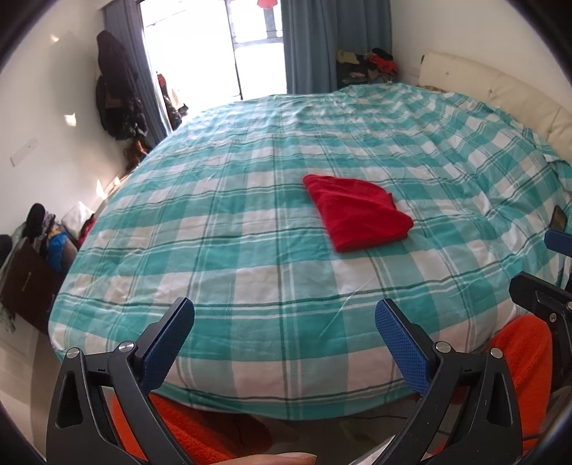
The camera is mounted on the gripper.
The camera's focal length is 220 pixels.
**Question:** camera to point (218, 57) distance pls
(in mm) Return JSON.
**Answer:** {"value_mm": 1981}

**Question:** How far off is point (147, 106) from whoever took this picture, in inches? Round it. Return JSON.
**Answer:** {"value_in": 75}

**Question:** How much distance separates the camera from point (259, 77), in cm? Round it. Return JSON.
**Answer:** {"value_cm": 209}

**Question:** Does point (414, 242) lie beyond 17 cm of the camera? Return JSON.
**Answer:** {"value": true}

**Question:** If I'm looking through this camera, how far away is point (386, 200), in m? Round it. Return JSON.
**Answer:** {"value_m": 0.49}

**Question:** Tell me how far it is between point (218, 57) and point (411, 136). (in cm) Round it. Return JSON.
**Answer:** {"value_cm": 254}

